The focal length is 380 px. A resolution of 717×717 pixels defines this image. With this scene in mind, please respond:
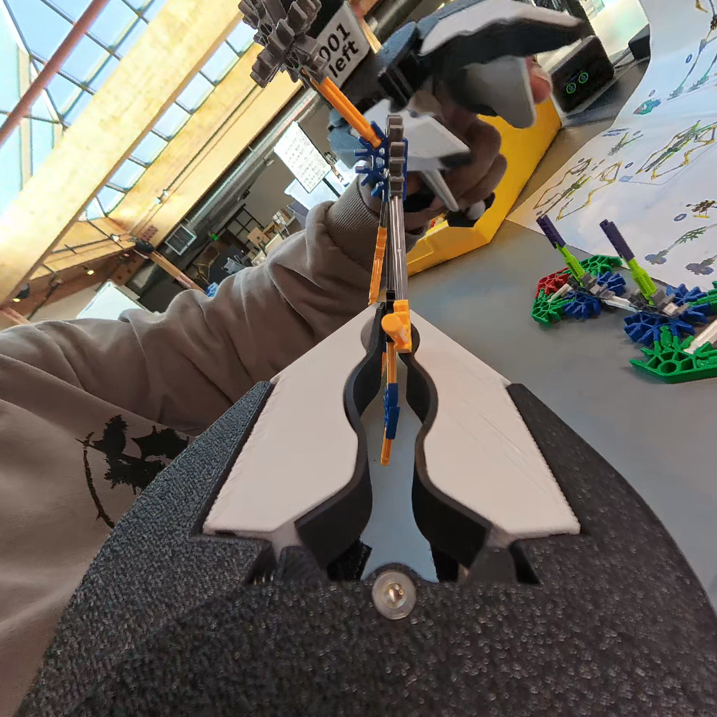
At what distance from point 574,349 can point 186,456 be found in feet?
0.72

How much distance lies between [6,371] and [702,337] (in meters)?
0.49

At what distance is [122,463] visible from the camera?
0.37m

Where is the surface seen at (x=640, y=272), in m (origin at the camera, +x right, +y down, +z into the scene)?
(0.137, -0.042, 0.170)

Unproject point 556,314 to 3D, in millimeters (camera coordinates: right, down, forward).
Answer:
(134, -30, 243)

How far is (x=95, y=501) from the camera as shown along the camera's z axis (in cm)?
33.4

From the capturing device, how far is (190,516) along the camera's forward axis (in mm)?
70

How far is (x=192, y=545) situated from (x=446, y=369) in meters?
0.07

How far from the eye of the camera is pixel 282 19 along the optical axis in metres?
0.12

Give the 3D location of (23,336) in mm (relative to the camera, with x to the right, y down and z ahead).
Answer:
(-306, -21, 388)

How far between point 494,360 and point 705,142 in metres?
0.22

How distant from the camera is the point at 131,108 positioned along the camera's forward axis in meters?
4.71

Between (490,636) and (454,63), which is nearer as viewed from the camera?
(490,636)

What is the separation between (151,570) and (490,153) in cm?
26.4

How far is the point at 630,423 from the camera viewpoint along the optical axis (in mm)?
165

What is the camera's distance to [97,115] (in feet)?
15.51

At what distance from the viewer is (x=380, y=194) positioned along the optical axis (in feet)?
0.50

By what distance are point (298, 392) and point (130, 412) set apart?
1.214ft

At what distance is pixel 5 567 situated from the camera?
0.28m

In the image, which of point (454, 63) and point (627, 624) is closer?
point (627, 624)
